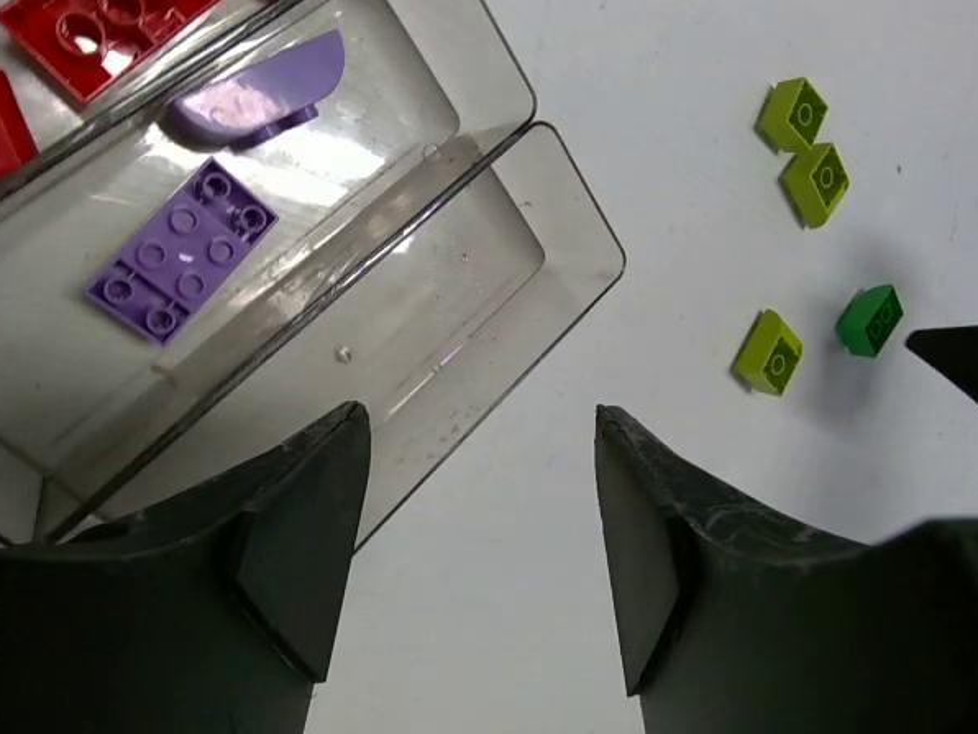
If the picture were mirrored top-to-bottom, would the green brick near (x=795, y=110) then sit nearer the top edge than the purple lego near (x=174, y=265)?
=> no
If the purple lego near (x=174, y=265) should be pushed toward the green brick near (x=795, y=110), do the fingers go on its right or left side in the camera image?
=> left
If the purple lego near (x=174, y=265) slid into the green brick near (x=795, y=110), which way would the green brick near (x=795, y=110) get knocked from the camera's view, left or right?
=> right
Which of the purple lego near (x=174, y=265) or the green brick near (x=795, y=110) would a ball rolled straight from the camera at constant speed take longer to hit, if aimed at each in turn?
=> the green brick
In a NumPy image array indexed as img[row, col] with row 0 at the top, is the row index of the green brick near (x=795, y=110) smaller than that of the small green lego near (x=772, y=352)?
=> yes
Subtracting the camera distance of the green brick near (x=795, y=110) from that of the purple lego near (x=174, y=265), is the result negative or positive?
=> negative
